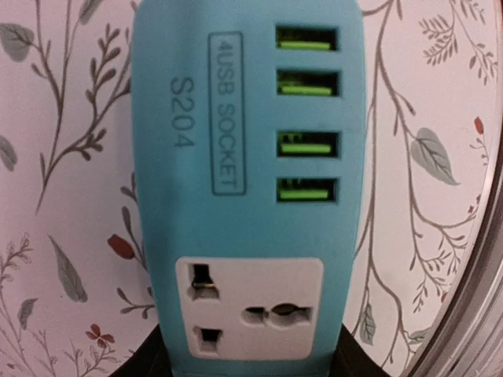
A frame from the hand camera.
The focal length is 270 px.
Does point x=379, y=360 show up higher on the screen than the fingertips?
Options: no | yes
no
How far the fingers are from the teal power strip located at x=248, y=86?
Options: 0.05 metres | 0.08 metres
0.08 metres
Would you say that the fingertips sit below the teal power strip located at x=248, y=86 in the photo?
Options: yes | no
yes
